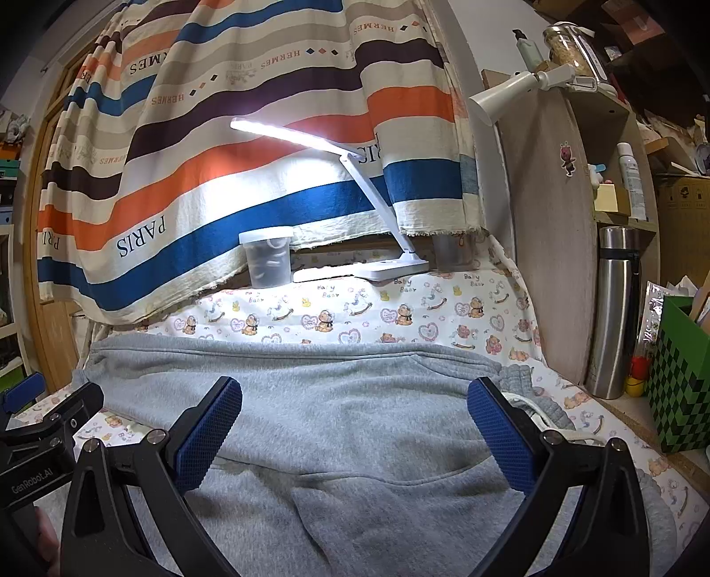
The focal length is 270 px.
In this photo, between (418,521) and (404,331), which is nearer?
(418,521)

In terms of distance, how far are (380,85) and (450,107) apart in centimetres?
12.9

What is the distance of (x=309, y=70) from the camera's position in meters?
0.413

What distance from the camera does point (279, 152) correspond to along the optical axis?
0.473 m

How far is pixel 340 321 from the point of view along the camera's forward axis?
1.498ft

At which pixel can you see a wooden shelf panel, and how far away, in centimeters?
(555, 244), 33.7 centimeters

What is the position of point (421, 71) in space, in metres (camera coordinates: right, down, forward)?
(0.118, -0.399, 0.343)

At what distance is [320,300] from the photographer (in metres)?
0.467

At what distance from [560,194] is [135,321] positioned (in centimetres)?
81.5

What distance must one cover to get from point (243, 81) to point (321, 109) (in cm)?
21.4

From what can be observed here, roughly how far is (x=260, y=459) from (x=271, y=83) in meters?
0.648

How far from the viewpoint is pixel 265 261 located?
479 mm

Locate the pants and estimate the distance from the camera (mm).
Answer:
(355, 400), 308 mm

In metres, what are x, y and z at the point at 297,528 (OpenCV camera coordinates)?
(-0.043, 0.171, 0.144)

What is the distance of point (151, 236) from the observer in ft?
1.404

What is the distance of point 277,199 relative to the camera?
1.674 feet

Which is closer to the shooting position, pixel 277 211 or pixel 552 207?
pixel 552 207

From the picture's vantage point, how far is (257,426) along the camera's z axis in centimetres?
24.3

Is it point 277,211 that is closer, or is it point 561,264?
point 561,264

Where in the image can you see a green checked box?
(679, 377)

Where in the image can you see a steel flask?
[615, 311]
